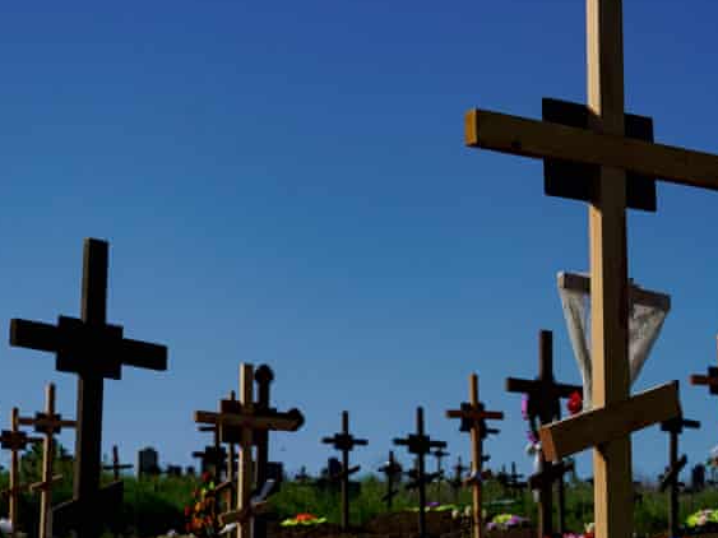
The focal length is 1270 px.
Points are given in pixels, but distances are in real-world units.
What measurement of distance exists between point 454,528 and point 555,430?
19065 millimetres

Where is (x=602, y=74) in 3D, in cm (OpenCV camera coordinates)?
(130, -104, 669)

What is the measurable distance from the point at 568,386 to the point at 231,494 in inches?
294

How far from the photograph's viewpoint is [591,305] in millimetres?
6561

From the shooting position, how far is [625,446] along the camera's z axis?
6.37 meters

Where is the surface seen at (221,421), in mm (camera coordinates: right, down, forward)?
(-1531, 1699, 14193)

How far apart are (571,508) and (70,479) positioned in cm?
1173

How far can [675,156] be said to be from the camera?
22.4ft

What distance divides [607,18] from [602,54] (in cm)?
27

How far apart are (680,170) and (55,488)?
23.7 metres

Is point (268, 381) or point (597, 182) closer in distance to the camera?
point (597, 182)

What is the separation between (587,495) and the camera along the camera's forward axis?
32.8 metres

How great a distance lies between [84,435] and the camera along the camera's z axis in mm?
8150

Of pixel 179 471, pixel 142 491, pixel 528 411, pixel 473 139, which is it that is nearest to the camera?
pixel 473 139

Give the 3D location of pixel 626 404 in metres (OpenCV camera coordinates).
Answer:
(1.36, 0.69, 6.33)

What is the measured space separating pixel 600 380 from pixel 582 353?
0.28 meters

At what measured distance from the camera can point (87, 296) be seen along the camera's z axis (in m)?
8.40

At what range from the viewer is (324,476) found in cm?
3581

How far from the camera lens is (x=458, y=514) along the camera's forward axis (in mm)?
25666

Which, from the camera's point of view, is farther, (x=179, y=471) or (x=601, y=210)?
(x=179, y=471)

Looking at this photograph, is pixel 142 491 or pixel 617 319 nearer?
pixel 617 319

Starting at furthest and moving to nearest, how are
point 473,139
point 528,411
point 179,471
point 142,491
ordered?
point 179,471
point 142,491
point 528,411
point 473,139

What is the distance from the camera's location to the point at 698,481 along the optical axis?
38.4 metres
